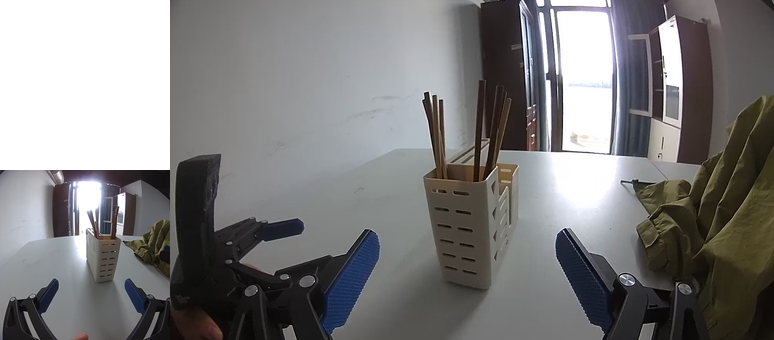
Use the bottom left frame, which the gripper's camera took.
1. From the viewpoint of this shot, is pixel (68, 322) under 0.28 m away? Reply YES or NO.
YES
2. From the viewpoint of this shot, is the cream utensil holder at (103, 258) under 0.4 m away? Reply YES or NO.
YES
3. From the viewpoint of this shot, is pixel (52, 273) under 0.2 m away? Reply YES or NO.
NO
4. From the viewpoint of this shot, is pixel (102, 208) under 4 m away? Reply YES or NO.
YES
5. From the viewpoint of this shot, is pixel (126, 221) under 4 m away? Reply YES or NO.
YES
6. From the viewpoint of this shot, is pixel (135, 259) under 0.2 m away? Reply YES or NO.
NO
